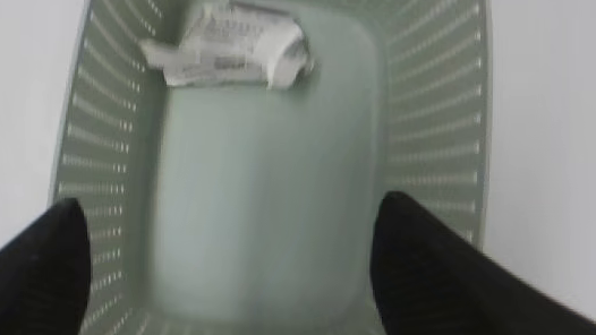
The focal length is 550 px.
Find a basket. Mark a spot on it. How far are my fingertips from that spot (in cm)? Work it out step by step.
Where the fingertips would meet: pixel (235, 240), depth: about 12.1 cm
Basket: pixel (229, 198), depth: about 27.7 cm
Ahead = object depth - fingertip depth = 27.7 - 12.1 = 15.6 cm
Right of the fingertips: about -0.4 cm
Down from the fingertips: about 1.2 cm
Total distance = sqrt(ahead^2 + right^2 + down^2) = sqrt(15.6^2 + (-0.4)^2 + 1.2^2) = 15.7 cm
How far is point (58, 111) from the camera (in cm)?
27.9
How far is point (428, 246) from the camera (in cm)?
9.5
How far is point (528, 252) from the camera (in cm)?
28.3
